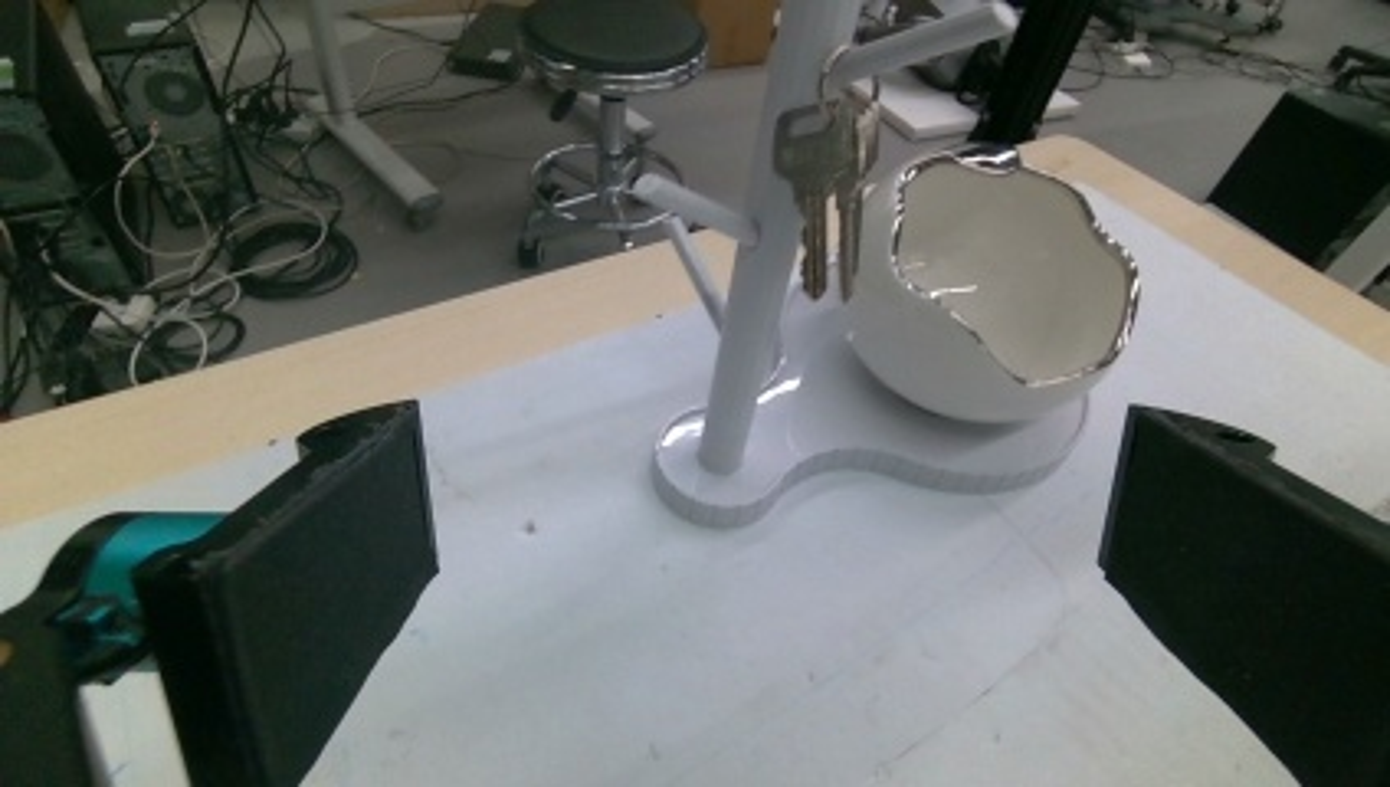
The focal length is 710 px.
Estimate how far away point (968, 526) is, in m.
0.326
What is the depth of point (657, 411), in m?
0.350
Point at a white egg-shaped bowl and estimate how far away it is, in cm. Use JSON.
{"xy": [998, 280], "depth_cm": 36.6}
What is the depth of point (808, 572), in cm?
30.0
